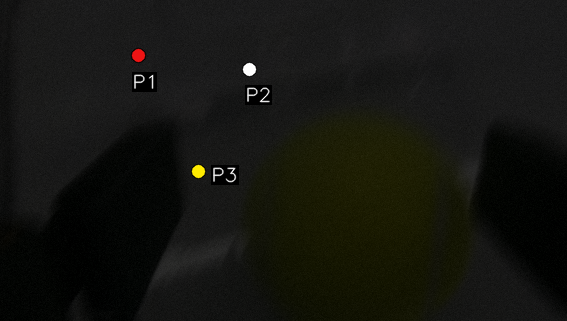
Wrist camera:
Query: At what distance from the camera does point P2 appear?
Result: 7.2 in
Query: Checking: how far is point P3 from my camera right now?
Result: 6.5 in
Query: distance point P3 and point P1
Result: 2.6 in
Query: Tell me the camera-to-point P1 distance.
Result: 7.4 in
